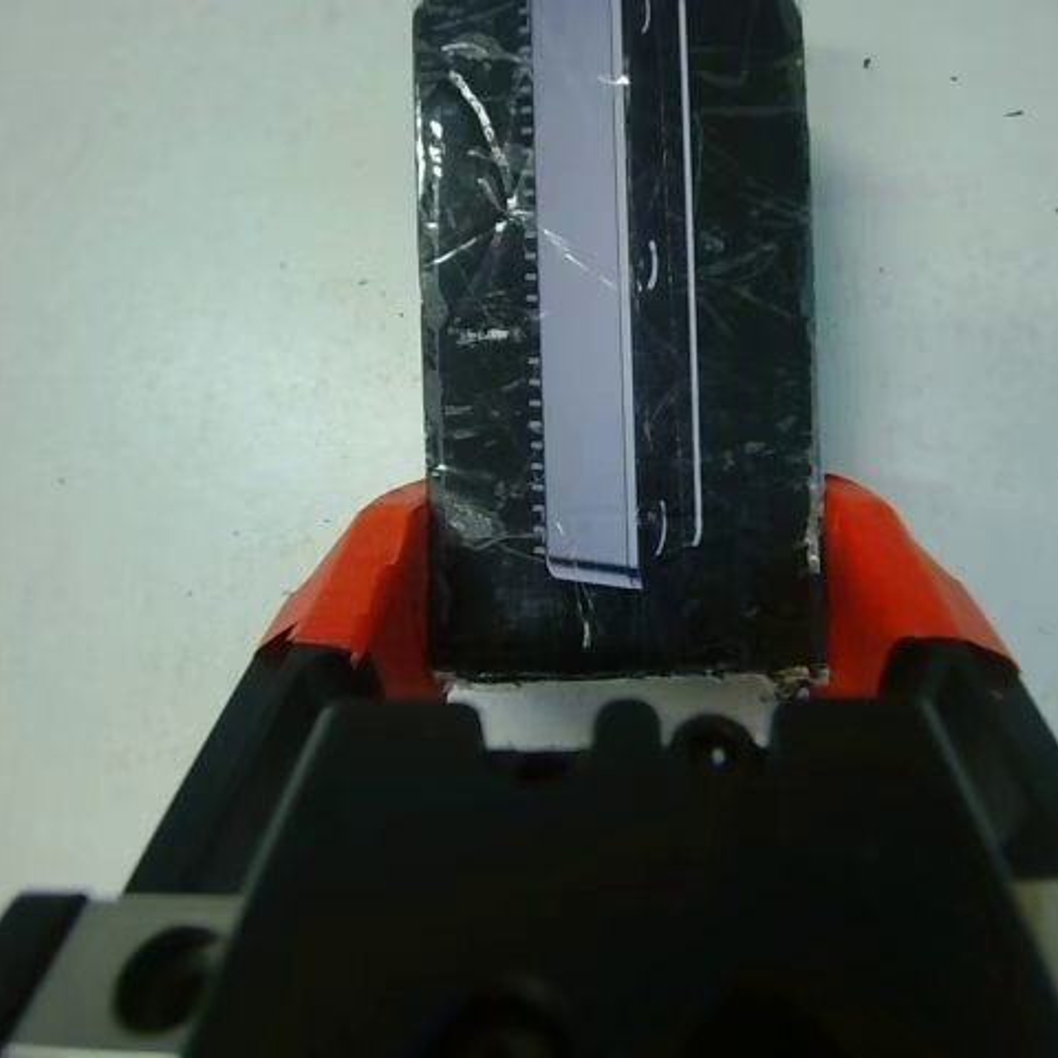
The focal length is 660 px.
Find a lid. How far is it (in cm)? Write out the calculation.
Location: (618, 331)
Edge pixels: (425, 342), (810, 328)
Apparent size = √((810 − 425)² + (342 − 328)²) = 385 px
Physical size ≈ 6.0 cm
Depth = focal length × physical size ÷ apparent size = 660 × 6.0 ÷ 385 = 10.3 cm
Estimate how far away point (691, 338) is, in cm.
10.2
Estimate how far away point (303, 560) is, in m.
0.14
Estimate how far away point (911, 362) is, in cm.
13.1
